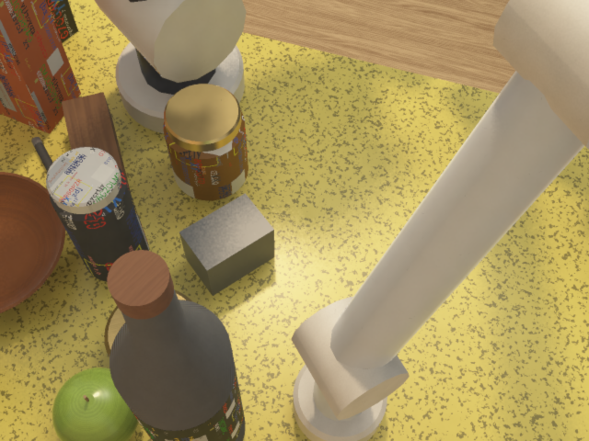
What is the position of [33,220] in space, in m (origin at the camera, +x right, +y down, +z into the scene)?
(-0.253, 0.000, 0.695)

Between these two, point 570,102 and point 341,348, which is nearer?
point 570,102

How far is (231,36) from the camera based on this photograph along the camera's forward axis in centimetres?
69.1

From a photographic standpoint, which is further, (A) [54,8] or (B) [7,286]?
(A) [54,8]

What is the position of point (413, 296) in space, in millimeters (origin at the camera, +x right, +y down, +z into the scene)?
(69, 44, 412)

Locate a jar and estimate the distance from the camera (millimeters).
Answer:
(206, 141), 635 millimeters

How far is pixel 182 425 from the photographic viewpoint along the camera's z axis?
17.74 inches

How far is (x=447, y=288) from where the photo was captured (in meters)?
0.407

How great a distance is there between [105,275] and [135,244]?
0.148 ft

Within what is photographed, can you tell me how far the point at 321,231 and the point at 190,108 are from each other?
6.84 inches

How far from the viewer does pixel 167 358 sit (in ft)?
1.309

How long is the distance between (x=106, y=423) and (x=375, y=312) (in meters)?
0.247

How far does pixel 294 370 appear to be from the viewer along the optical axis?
0.634 metres

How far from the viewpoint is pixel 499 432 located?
610 millimetres

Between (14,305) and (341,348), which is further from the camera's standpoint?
(14,305)

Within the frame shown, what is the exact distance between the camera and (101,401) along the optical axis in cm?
55.5

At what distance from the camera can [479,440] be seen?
60.6 cm

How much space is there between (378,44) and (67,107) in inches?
46.15

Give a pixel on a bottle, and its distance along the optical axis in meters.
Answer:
(171,357), 0.400 meters
